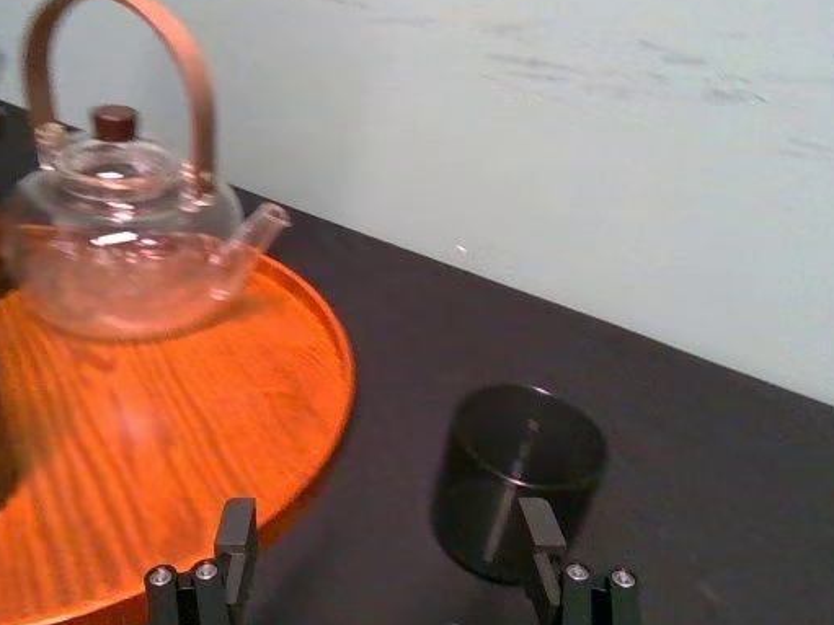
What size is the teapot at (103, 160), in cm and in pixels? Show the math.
Physical span ≈ 18.8 cm
Opposite edges: (31, 25), (192, 325)
Span in pixels = √((192 − 31)² + (325 − 25)²) = 340 px
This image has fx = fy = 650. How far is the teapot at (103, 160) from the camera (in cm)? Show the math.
Depth = focal length × physical span ÷ span in pixels = 650 × 18.8 ÷ 340 = 35.9 cm
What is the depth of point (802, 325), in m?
0.42
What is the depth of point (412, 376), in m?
0.40
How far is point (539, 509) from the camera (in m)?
0.17
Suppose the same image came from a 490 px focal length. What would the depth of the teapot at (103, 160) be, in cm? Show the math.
Depth = focal length × physical span ÷ span in pixels = 490 × 18.8 ÷ 340 = 27.1 cm
